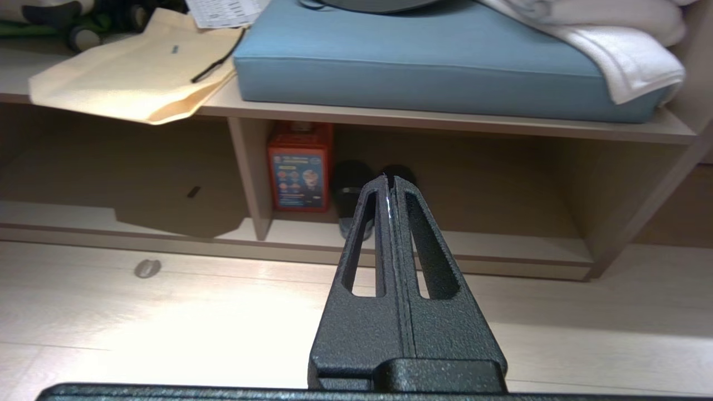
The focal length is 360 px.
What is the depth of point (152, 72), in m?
0.682
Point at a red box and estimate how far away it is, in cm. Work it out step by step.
Pixel: (303, 140)
Opposite edges: (270, 165), (331, 168)
Span in the image = sqrt((331 - 270)**2 + (168 - 165)**2) = 61 px
Real span ~ 14.1 cm
Depth = focal length * real span / span in the image = 360 * 14.1 / 61 = 83.2 cm
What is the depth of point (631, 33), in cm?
61.5
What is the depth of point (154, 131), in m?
1.135
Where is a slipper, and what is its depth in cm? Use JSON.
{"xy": [352, 174], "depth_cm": 98.6}
